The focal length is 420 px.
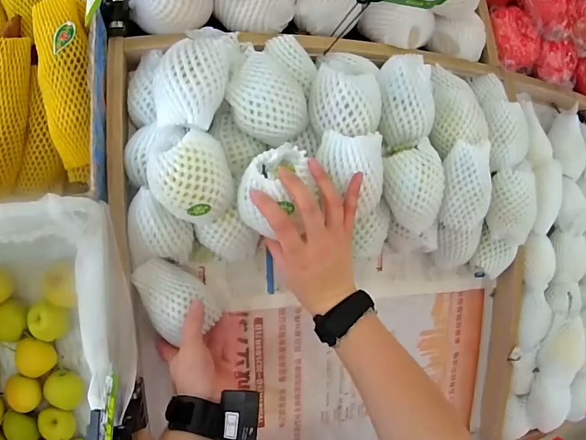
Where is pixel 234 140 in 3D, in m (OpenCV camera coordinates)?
(-0.062, -0.087, 0.449)

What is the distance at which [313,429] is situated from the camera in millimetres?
550

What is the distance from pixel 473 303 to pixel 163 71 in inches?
21.65

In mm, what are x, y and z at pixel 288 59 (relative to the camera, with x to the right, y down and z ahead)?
(-1, -187, 465)

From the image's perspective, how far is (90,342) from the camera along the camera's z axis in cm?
37.7

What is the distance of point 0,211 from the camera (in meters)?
0.36

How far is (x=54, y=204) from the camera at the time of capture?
0.37 meters

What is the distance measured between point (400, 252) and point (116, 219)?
368 mm

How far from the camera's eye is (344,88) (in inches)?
16.38

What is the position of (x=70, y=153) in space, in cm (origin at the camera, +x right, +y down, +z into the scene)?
(-24.6, -8.2, 42.4)

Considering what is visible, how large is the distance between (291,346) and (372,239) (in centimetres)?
17.7

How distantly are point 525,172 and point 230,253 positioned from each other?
1.303 ft

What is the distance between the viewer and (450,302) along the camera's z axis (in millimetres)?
600

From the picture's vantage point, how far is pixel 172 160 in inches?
14.73

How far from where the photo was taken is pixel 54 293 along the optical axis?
0.48m

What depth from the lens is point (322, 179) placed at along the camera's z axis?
1.326 ft
